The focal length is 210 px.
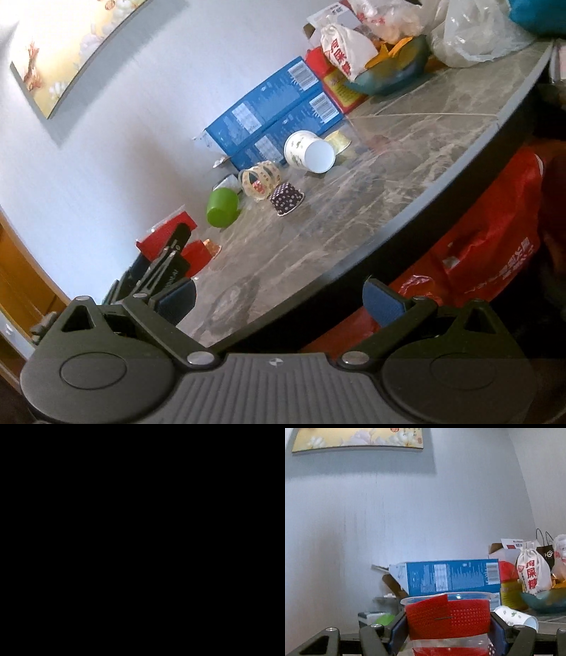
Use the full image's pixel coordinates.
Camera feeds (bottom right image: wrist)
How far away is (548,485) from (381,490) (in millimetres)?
893

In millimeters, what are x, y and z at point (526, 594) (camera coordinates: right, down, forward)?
(298, 151, 542)

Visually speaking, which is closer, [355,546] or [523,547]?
[523,547]

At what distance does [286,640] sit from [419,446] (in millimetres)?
1064

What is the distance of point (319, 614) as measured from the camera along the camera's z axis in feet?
2.226

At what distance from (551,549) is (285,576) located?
121.7 centimetres

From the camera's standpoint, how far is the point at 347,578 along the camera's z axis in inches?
29.39

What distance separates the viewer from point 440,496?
957mm

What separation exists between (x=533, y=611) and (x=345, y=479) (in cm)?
93.0

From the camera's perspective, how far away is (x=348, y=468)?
864 mm

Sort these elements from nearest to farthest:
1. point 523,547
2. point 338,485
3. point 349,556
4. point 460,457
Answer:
point 523,547 → point 349,556 → point 338,485 → point 460,457

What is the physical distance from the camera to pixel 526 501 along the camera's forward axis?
3.723 ft

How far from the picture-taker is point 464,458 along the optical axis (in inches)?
42.15

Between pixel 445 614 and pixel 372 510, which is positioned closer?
pixel 445 614

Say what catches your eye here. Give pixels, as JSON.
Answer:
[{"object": "clear plastic cup", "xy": [447, 622]}]

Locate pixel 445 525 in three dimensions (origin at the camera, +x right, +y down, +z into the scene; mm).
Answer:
(91, -76, 926)

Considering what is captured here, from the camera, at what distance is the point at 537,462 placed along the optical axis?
1.056 meters

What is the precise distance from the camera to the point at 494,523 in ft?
3.322
